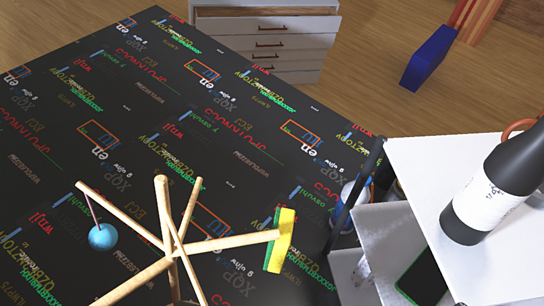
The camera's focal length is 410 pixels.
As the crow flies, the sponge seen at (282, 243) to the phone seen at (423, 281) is 32 cm.
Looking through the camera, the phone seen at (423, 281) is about 69 cm away.
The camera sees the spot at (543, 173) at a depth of 42 cm.
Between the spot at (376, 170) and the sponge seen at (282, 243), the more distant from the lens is the spot at (376, 170).
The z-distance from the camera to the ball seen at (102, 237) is 57 cm.
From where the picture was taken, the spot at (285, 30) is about 218 cm away.
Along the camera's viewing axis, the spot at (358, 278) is 86 cm out.
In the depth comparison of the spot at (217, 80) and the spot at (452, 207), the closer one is the spot at (452, 207).
